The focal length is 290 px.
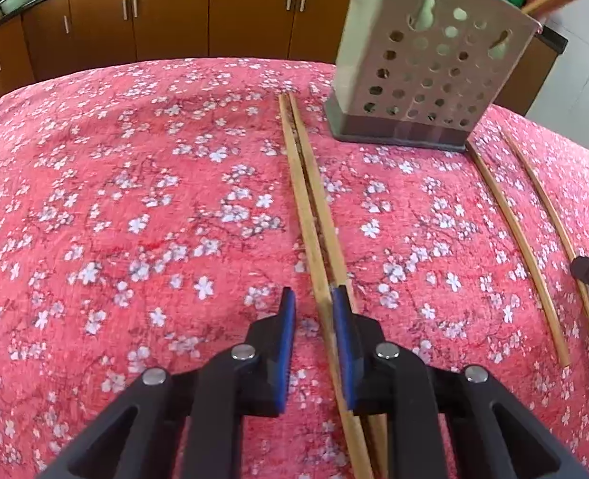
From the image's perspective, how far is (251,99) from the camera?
0.222 metres

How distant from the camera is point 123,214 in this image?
148 mm

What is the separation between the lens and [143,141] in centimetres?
18.4

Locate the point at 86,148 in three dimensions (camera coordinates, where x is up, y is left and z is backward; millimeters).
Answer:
(67, 163, -176)

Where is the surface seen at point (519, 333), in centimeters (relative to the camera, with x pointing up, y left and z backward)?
(-5.9, -13.4, -13.1)

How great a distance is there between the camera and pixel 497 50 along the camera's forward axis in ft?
0.445

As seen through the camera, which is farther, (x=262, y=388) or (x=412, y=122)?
(x=412, y=122)

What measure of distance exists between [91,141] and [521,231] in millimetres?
341

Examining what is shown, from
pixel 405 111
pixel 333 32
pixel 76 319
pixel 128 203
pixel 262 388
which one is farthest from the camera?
pixel 333 32

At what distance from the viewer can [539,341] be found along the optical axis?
5.02 inches

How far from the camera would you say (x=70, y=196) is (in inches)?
5.86

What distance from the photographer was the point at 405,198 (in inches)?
7.00

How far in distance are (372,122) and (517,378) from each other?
0.198 m

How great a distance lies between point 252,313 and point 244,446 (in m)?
0.060

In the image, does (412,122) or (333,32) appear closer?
(412,122)

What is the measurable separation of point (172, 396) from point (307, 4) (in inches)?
53.88

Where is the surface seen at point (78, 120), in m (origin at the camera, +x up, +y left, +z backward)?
(0.102, 0.195, -0.192)

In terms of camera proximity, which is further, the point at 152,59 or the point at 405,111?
the point at 152,59

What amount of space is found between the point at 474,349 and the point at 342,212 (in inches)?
4.24

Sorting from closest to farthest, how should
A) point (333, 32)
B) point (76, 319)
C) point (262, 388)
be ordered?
point (262, 388) < point (76, 319) < point (333, 32)

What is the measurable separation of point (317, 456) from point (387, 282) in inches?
3.60

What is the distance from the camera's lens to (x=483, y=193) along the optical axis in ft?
0.642

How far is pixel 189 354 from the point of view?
0.114m
